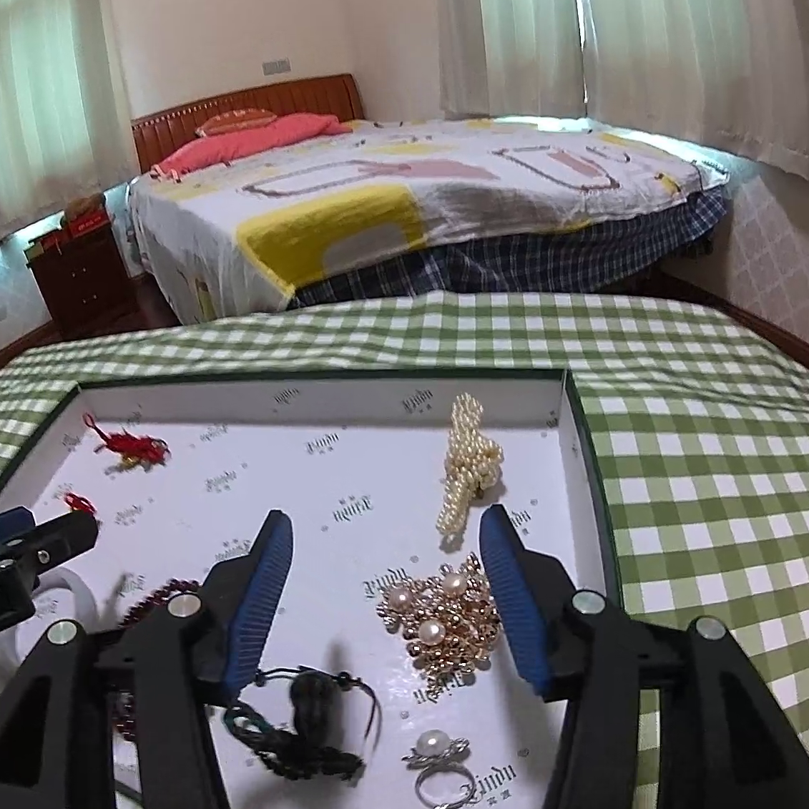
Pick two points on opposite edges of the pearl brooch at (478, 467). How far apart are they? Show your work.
Actual size ~ 2.5 cm
Edges: (445, 463), (500, 471)
Size in pixels = sqrt((500 - 445)**2 + (471 - 463)**2) = 56 px
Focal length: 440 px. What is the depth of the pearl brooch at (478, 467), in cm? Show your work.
Depth = focal length * actual size / size in pixels = 440 * 2.5 / 56 = 19.6 cm
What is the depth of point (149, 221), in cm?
112.7
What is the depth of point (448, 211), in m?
0.52
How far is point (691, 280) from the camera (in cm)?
124.7
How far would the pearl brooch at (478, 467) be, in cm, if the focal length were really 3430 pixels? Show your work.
Depth = focal length * actual size / size in pixels = 3430 * 2.5 / 56 = 153.1 cm
